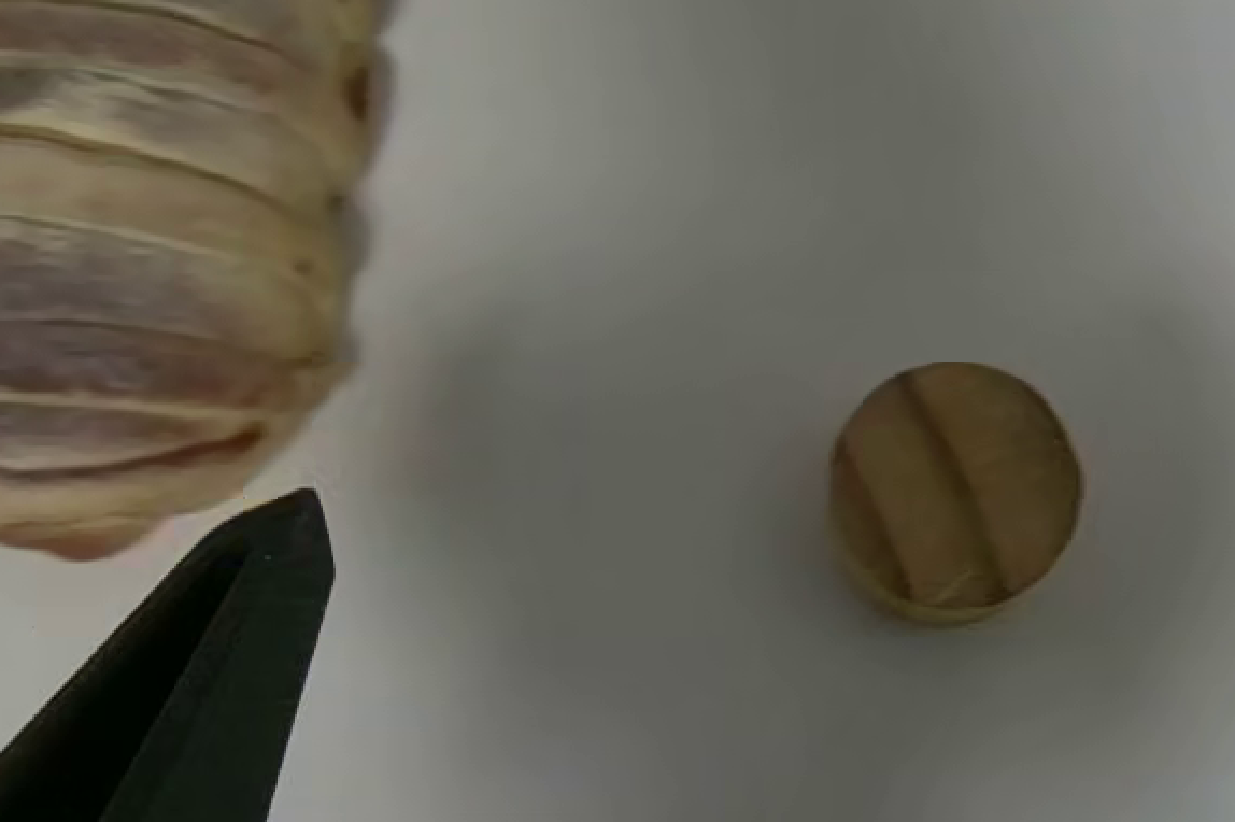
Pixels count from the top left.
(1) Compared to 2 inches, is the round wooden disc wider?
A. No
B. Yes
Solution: A. No
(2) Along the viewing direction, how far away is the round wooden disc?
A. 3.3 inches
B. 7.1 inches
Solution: B. 7.1 inches
